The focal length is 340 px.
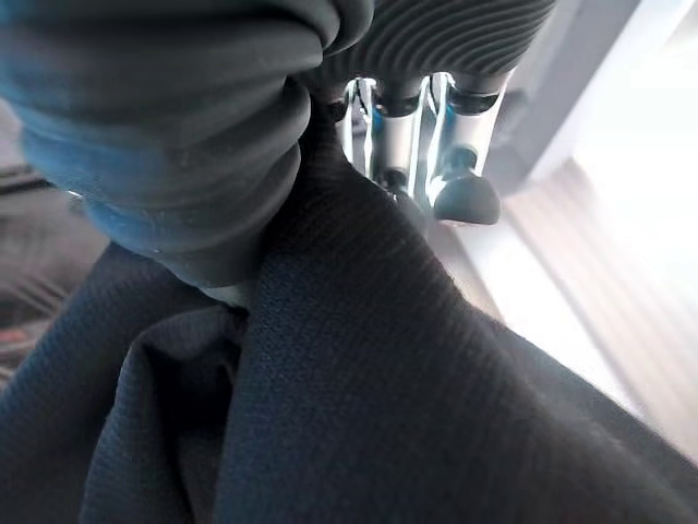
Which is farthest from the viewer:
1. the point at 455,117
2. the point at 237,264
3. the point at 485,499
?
the point at 455,117

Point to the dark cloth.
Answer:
[382,382]

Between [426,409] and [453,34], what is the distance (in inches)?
3.35

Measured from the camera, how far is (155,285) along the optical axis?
0.268ft

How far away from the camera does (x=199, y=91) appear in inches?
1.81

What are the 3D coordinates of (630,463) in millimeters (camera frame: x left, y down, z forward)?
(-41, 26, 47)

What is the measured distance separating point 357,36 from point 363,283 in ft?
0.150

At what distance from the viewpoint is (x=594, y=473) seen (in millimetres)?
44

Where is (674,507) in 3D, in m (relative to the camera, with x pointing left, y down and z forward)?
(-0.046, 0.031, 0.045)

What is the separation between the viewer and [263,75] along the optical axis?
0.166 feet

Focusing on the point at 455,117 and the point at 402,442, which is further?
the point at 455,117

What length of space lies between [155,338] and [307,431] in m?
0.045

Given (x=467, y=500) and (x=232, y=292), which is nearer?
(x=467, y=500)

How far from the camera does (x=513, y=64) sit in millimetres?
97

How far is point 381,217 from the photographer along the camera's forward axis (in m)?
0.068

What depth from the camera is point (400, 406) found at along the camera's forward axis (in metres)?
0.049

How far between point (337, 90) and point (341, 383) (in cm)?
8.4

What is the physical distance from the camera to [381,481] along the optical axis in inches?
1.73
